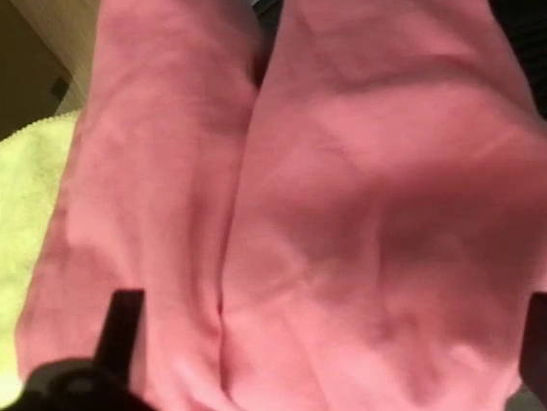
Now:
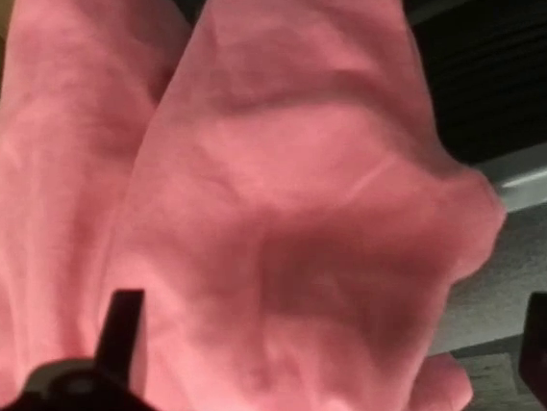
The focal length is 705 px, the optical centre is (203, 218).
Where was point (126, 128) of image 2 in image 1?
[228, 107]
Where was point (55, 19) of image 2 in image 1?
[151, 5]
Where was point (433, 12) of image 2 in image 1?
hidden
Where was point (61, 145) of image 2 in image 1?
[169, 122]
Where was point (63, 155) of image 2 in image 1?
[172, 130]
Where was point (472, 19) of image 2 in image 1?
hidden
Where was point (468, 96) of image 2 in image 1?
hidden
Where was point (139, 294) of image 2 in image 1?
on the gripper
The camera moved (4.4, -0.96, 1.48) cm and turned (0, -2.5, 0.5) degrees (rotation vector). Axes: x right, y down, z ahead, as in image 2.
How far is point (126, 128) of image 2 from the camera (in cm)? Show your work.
Match in image 1: (228, 107)
Lens distortion: small
Without the rotation = (228, 107) rotated by (0, 2.5, -0.5) degrees = (258, 106)
Parallax in x = 258 - 126 = 132 px
Pixels from centre = 258 - 203 = 55 px
Depth = (focal length * move right - pixels from centre * move ahead) / parallax = (705 * 4.4 - 55 * 1.48) / 132 = (3102 - 81.4) / 132 = 3020.6 / 132 = 22.9 cm
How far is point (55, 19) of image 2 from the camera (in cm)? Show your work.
Match in image 1: (151, 5)
Lens distortion: small
Without the rotation = (151, 5) rotated by (0, 2.5, -0.5) degrees = (180, 6)
Parallax in x = 180 - 55 = 125 px
Pixels from centre = 180 - 203 = -23 px
Depth = (focal length * move right - pixels from centre * move ahead) / parallax = (705 * 4.4 - (-23) * 1.48) / 125 = (3102 - (-34.04)) / 125 = 3136.04 / 125 = 25.1 cm
